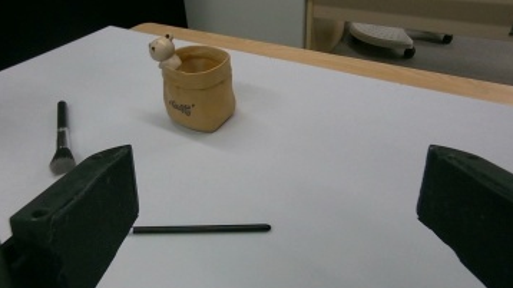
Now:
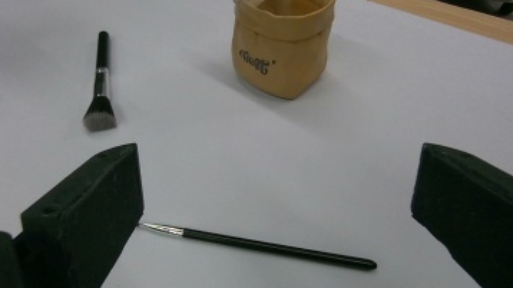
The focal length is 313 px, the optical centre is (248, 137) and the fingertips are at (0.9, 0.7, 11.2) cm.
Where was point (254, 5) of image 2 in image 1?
[173, 68]
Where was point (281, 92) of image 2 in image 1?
[203, 127]
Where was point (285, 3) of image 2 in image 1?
[200, 65]
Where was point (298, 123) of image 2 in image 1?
[218, 147]
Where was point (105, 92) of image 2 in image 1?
[66, 144]
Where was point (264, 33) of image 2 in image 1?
[182, 86]
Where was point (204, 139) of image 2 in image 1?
[147, 167]
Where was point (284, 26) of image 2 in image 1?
[194, 79]
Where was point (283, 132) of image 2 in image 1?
[206, 155]
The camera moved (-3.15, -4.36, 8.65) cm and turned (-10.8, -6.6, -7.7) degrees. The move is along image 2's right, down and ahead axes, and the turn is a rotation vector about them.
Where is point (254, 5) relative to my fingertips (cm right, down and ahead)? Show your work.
Match in image 1: (173, 68)
Lens distortion: small
Corrected for the turn = (173, 68) rotated by (10.8, 6.6, 7.7) degrees = (221, -3)
Shift in x = 221 - 254 = -33 px
Pixels from centre = 221 - 248 = -27 px
Depth = (focal length * move right - pixels from centre * move ahead) / shift = (313 * (-3.15) - (-27) * 8.65) / (-33) = (-985.95 - (-233.55)) / (-33) = -752.4 / (-33) = 22.8 cm
Right of the camera = (x - centre x) * depth / focal length = (254 - 248) * 22.8 / 313 = 0.4 cm
Down from the camera = (y - centre y) * depth / focal length = (5 - 137) * 22.8 / 313 = -9.6 cm
From the fingertips = (right, down, depth) - fingertips = (0.4, -9.6, 22.8) - (0.9, 0.7, 11.2) = (-0.5, -10.3, 11.6) cm
Would the fingertips close on that exact spot? no
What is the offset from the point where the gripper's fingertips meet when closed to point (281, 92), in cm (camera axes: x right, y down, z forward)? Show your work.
Match in image 1: (203, 127)
Lens distortion: small
Corrected for the turn = (203, 127) rotated by (10.8, 6.6, 7.7) degrees = (244, 64)
Shift in x = 244 - 281 = -37 px
Pixels from centre = 244 - 248 = -4 px
Depth = (focal length * move right - pixels from centre * move ahead) / shift = (313 * (-3.15) - (-4) * 8.65) / (-37) = (-985.95 - (-34.6)) / (-37) = -951.35 / (-37) = 25.7 cm
Right of the camera = (x - centre x) * depth / focal length = (281 - 248) * 25.7 / 313 = 2.7 cm
Down from the camera = (y - centre y) * depth / focal length = (92 - 137) * 25.7 / 313 = -3.7 cm
From the fingertips = (right, down, depth) - fingertips = (2.7, -3.7, 25.7) - (0.9, 0.7, 11.2) = (1.8, -4.4, 14.5) cm
Would the fingertips close on that exact spot? no
